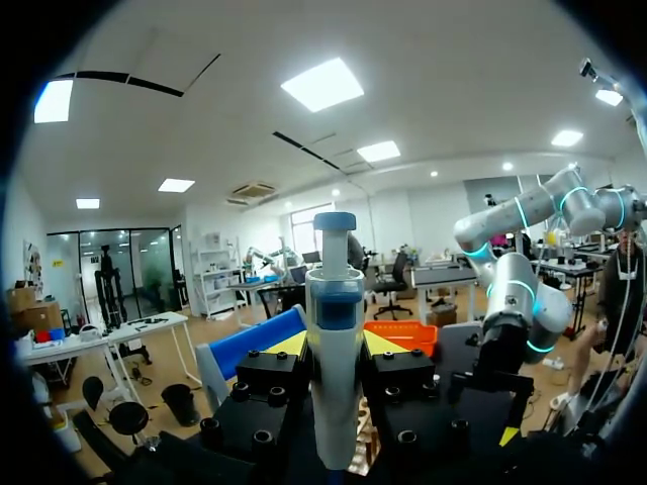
the spot at pixel <195, 201> z distance from camera (m): 4.1
the spot at pixel <458, 215> camera range (m): 4.7
straight-line distance the spot at pixel <326, 77> to the spot at pixel <244, 285> (m): 3.1
camera distance the spot at pixel <244, 285> minus the spot at pixel <326, 77> (m): 1.9
camera-to-spot at pixel <265, 212> distance (m): 5.9
camera depth of the spot at pixel <397, 202> (m): 5.3
the spot at pixel <195, 201> to the spot at pixel <397, 202> straight line (m): 4.9
